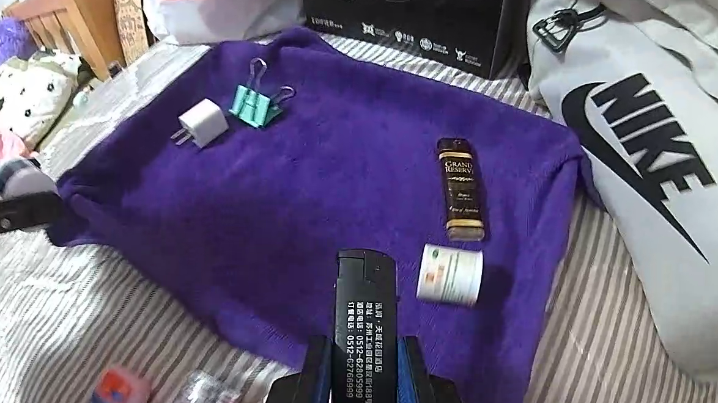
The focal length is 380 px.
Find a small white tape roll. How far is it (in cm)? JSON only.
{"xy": [449, 275], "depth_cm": 18.6}
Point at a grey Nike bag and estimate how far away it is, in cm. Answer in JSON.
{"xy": [681, 154], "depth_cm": 14.2}
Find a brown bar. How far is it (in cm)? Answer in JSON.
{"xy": [462, 188], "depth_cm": 23.0}
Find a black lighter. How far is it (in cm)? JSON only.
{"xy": [364, 362], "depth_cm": 11.4}
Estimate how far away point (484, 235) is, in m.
0.22
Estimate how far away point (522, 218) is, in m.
0.22
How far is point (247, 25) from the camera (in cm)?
34.7
